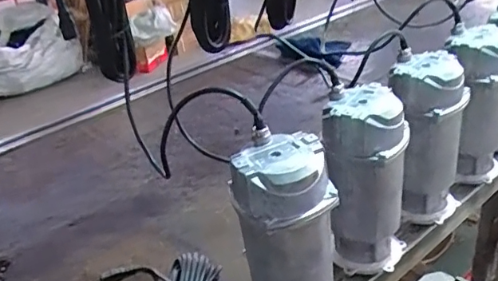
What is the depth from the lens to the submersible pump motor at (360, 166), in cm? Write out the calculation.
Edge pixels: (361, 84), (381, 271)
Real size parallel to the image plane: about 30.7 cm
Size in pixels = sqrt((381 - 361)^2 + (271 - 84)^2) = 188 px
Focal length: about 500 px
Depth = focal length * real size / size in pixels = 500 * 30.7 / 188 = 81.6 cm
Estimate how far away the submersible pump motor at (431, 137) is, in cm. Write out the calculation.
Edge pixels: (423, 51), (442, 222)
Real size parallel to the image plane: about 31.2 cm
Size in pixels = sqrt((442 - 423)^2 + (222 - 51)^2) = 172 px
Depth = focal length * real size / size in pixels = 500 * 31.2 / 172 = 90.7 cm
